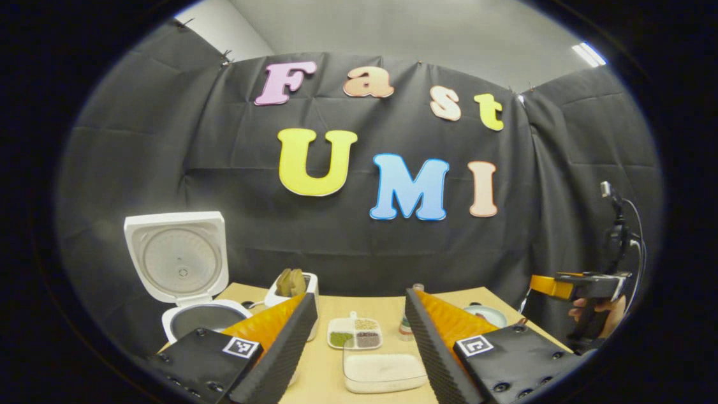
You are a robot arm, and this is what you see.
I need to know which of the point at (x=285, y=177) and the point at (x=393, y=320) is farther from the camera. the point at (x=285, y=177)
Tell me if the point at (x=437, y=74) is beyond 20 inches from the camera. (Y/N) Y
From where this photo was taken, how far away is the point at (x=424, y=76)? around 34.7 inches
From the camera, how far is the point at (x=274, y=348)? around 2.6 inches
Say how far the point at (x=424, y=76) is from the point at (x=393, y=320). around 52.6 inches
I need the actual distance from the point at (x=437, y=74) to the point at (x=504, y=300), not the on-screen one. around 56.2 inches
